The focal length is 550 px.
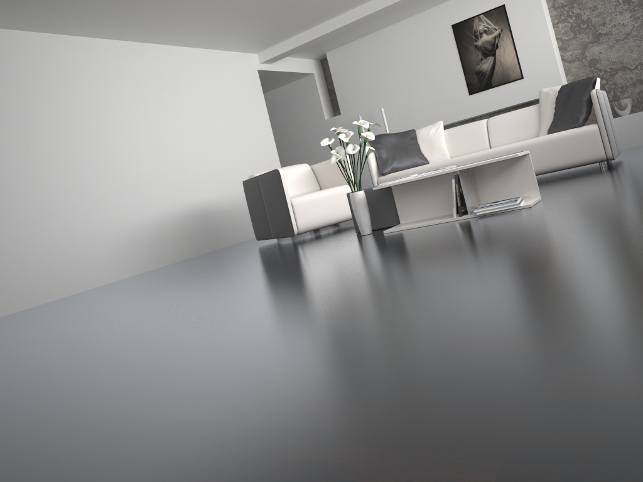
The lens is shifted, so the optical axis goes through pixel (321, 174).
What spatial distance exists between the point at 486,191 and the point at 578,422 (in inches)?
116

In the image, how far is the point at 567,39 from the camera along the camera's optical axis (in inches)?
278

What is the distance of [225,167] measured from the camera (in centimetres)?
691

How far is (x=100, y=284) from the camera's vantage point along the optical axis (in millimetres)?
5255

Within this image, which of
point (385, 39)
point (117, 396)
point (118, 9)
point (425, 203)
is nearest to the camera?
point (117, 396)

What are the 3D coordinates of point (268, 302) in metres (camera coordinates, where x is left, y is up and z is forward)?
(0.21, -0.50, 2.18)

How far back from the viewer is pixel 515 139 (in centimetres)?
549

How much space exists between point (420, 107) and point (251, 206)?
3.58 meters

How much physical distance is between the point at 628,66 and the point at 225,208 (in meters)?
5.20

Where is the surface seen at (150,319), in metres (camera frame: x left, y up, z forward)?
(0.76, -0.65, 2.47)

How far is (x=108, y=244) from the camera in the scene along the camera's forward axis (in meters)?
5.41

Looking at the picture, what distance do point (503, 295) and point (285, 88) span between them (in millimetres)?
8182

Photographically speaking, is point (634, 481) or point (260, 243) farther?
point (260, 243)

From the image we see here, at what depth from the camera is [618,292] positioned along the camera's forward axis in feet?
4.02

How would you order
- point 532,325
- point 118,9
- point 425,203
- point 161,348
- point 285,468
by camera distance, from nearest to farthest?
point 285,468 → point 532,325 → point 161,348 → point 425,203 → point 118,9

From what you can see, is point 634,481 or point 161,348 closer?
point 634,481

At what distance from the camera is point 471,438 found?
753mm

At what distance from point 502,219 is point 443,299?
152 centimetres

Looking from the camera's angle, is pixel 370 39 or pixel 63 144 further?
pixel 370 39

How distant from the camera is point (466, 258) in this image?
6.80 feet

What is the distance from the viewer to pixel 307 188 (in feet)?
18.2

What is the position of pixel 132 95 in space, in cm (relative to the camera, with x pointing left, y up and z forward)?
(206, 86, 601)

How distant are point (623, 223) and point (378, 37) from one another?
21.7 feet
